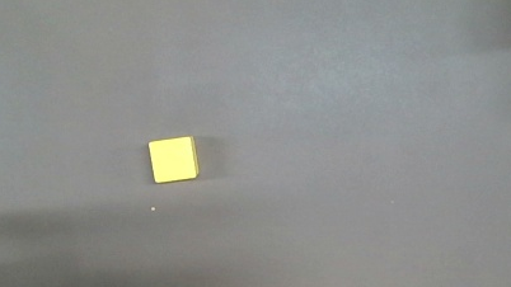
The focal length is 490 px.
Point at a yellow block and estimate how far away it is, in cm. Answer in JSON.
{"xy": [174, 159], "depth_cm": 58.0}
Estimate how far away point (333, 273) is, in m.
0.662
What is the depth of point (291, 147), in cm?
63.2
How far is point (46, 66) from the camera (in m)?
0.610
